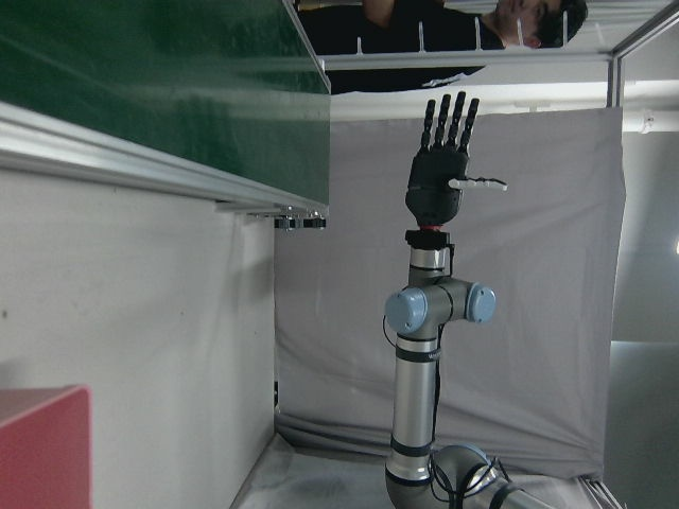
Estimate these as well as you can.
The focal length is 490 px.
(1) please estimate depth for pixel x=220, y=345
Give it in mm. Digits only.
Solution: 1009
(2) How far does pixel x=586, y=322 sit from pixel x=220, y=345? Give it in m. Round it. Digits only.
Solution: 0.97
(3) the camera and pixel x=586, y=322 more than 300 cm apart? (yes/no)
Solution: no
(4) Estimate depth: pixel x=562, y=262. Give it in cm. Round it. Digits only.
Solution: 133
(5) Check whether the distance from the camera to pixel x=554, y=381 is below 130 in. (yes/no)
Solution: yes
